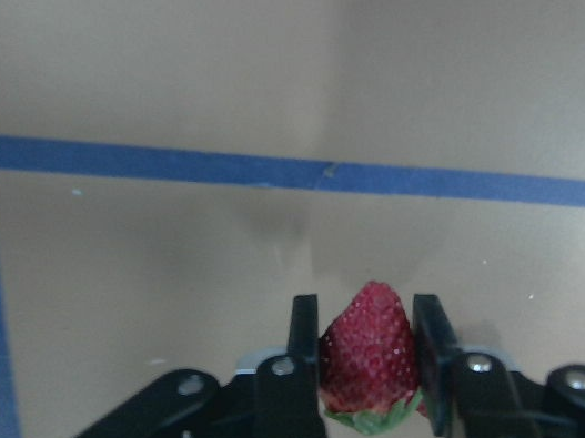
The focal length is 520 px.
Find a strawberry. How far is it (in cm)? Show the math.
Location: (369, 391)
Edge pixels: (356, 295), (375, 433)
Size in the image = √((375 − 356)² + (433 − 295)²) = 139 px
True size ≈ 3.8 cm
Depth = focal length × true size / size in the image = 520 × 3.8 / 139 = 14.2 cm
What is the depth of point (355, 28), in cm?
14.3
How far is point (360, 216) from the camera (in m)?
0.17
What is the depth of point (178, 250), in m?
0.16
